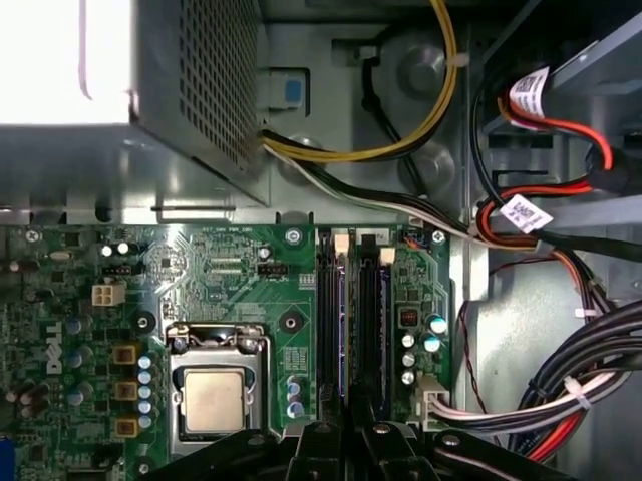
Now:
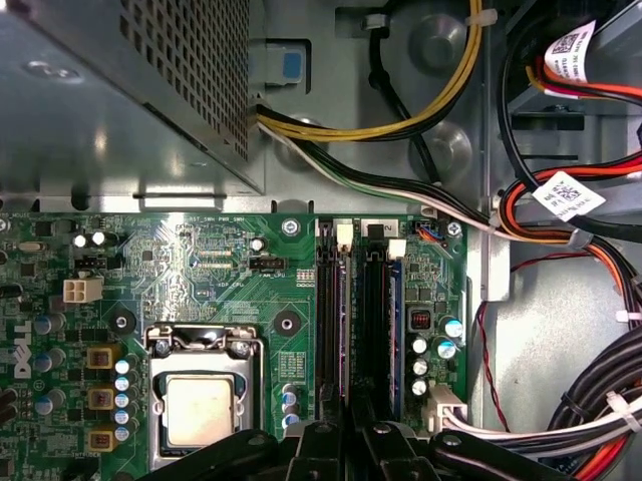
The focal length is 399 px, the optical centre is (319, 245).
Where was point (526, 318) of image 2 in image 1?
[504, 315]
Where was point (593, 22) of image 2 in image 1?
[547, 68]
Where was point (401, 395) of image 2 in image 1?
[392, 384]
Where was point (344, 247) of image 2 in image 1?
[341, 254]
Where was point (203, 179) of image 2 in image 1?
[214, 195]
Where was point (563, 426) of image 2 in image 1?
[529, 406]
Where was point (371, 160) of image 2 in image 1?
[365, 176]
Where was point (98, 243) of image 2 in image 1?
[123, 252]
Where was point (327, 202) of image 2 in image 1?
[326, 214]
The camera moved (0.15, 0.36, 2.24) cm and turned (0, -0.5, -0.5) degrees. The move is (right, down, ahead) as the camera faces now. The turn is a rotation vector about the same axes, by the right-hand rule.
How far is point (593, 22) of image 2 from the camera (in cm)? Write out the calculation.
Match in image 1: (547, 68)
Lens distortion: small
Without the rotation = (547, 68) rotated by (0, 0.5, 0.5) degrees = (553, 69)
Disparity in y = 69 - 22 = 47 px
Pixels from centre = 69 - 245 = -176 px
Depth = (focal length * move down - pixels from centre * move ahead) / disparity = (399 * 0.36 - (-176) * 2.24) / 47 = (143.64 - (-394.24)) / 47 = 537.88 / 47 = 11.4 cm
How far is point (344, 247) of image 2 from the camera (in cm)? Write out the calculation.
Match in image 1: (341, 254)
Lens distortion: small
Without the rotation = (341, 254) rotated by (0, 0.5, 0.5) degrees = (344, 254)
Disparity in y = 254 - 247 = 7 px, too small to triangulate
Estimated depth ~ 16.3 cm
